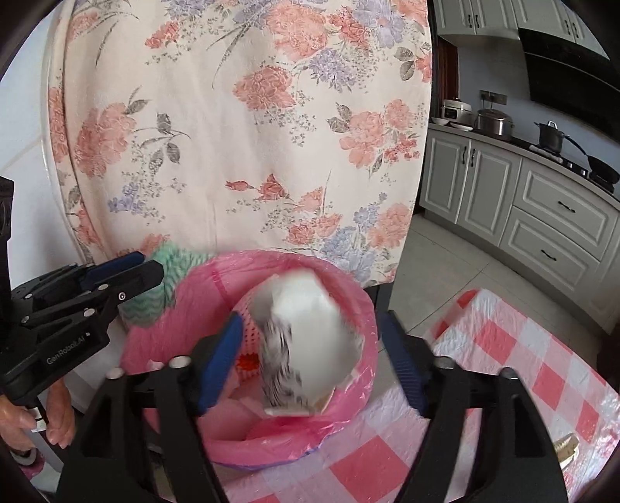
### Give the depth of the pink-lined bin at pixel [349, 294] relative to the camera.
22.4 cm

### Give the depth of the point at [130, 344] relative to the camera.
17.2 cm

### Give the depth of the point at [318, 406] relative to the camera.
11.1 cm

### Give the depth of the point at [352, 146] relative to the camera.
38.4 cm

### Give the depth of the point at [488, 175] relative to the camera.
114.9 cm

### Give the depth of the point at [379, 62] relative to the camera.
31.4 cm

